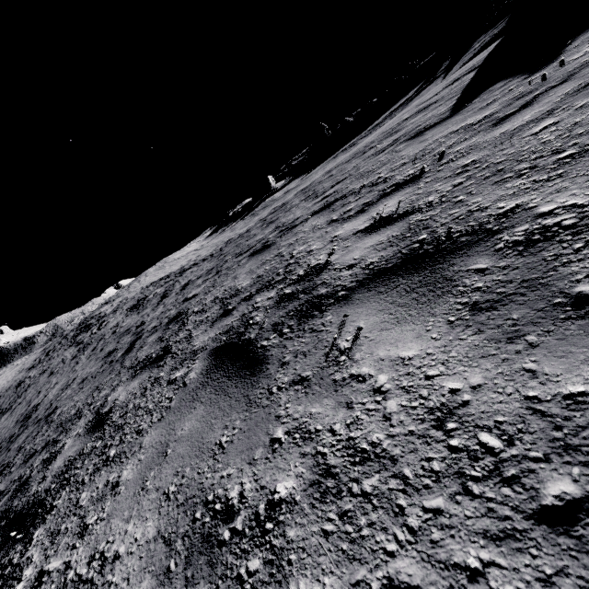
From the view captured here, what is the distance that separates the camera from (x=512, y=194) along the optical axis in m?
1.88

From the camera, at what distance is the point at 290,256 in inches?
168

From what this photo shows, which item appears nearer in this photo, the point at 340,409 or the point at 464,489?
the point at 464,489

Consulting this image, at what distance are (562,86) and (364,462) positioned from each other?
412cm

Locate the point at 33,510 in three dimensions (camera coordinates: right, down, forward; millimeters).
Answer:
(-2428, 2008, 2740)

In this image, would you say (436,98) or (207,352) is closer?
(207,352)

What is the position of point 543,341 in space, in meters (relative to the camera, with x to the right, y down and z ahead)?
(0.84, 0.16, 0.99)

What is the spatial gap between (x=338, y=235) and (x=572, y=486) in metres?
3.17

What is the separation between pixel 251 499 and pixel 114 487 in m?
1.48

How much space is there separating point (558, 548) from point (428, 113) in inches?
365

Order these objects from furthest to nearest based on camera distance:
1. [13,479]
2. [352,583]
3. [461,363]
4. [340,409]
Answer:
[13,479], [340,409], [461,363], [352,583]

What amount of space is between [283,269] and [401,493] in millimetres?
3184

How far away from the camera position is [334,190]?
675cm

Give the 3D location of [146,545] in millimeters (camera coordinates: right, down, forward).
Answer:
(-705, 1197, 1405)

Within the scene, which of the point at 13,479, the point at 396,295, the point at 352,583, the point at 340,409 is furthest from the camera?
the point at 13,479

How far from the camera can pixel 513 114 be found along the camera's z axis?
127 inches

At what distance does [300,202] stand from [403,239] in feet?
25.3

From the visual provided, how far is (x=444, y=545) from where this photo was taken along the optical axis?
0.74 m

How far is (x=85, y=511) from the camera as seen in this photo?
2.08 m

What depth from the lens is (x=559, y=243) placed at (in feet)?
4.27

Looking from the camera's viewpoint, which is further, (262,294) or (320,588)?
(262,294)

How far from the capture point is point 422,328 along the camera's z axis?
1.40m

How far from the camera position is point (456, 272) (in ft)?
5.18
